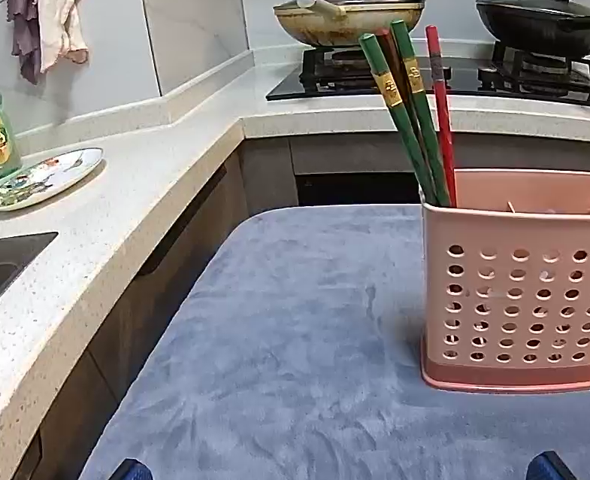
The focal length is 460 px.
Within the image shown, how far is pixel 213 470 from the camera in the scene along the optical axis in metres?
0.281

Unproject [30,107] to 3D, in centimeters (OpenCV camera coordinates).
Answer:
(-55.6, -30.1, 83.8)

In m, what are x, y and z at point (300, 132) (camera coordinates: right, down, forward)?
(0.007, -0.186, 0.783)

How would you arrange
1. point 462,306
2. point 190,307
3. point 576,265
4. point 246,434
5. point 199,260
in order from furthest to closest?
point 199,260 → point 190,307 → point 246,434 → point 462,306 → point 576,265

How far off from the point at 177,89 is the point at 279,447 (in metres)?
0.746

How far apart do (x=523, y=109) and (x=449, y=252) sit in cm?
58.6

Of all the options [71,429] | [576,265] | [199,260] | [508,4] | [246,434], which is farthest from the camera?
[508,4]

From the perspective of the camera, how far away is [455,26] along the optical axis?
45.25 inches

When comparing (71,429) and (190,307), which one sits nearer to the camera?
(71,429)

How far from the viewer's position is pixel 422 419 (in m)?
0.291

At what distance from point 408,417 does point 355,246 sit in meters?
0.235

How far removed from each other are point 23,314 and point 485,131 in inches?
27.75

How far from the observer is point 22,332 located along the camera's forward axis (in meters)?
0.333

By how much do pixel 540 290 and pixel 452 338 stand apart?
0.230 ft

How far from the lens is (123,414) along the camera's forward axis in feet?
1.104

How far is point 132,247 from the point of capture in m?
0.458

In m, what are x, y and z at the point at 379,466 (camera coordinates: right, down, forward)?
(0.053, 0.142, 0.265)

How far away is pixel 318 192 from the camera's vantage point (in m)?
0.859

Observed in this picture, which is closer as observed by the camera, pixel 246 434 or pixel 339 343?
pixel 246 434

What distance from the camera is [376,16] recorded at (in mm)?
825

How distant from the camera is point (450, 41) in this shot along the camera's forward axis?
3.823 feet

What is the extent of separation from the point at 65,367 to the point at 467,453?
31.5 cm

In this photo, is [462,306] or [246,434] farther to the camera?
[246,434]
